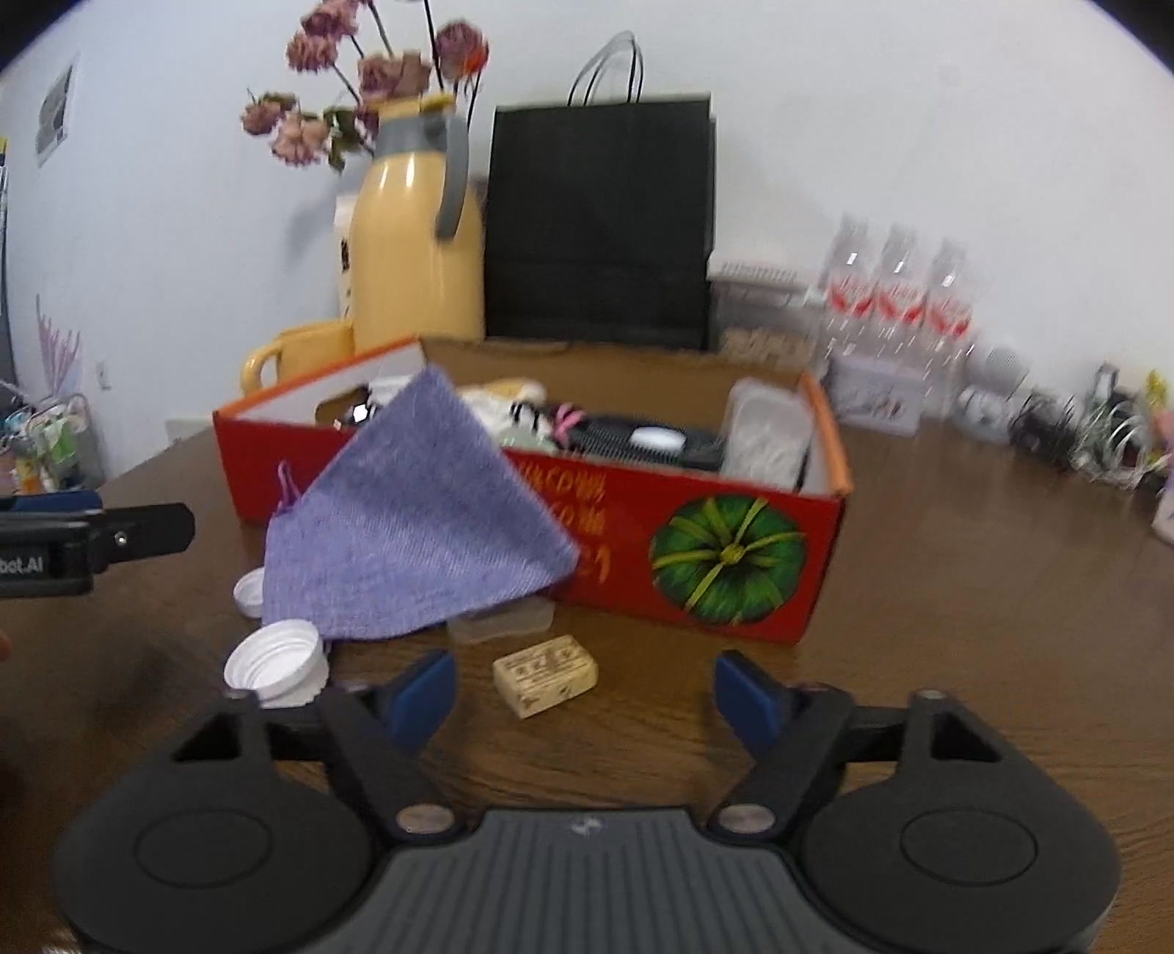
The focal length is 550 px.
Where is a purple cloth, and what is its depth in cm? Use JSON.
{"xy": [417, 528], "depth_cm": 23.1}
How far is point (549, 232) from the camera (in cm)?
53.8
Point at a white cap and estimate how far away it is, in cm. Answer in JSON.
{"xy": [283, 664], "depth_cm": 16.9}
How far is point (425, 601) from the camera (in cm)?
22.0
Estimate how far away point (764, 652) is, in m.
0.211
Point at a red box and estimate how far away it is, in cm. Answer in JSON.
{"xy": [698, 548], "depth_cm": 20.2}
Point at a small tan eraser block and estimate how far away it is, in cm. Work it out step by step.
Location: (548, 674)
Edge pixels: (500, 693), (589, 656)
Span in the image = √((589 − 500)² + (693 − 656)²) = 96 px
Physical span ≈ 3.4 cm
Depth = focal length × physical span ÷ span in the image = 550 × 3.4 ÷ 96 = 19.5 cm
